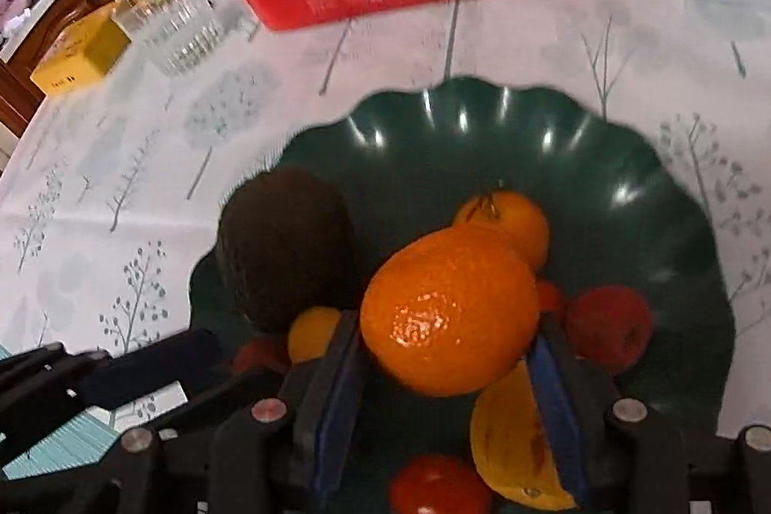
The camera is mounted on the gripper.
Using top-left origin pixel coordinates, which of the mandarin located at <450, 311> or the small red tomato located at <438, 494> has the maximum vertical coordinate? The small red tomato.
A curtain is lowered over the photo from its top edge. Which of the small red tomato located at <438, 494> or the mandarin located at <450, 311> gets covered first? The mandarin.
